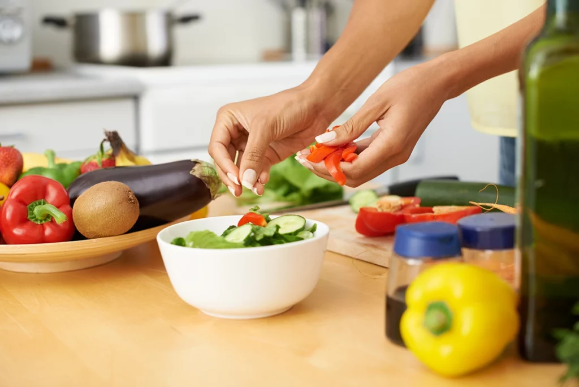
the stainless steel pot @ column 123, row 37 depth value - 235.3 cm
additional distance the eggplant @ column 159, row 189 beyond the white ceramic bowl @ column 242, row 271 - 20.2 cm
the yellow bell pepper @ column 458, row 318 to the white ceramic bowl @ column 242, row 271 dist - 19.6 cm
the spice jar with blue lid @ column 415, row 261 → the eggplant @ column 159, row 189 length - 35.8 cm
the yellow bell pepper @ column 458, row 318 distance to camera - 78.2 cm
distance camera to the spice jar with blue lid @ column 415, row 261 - 82.1 cm
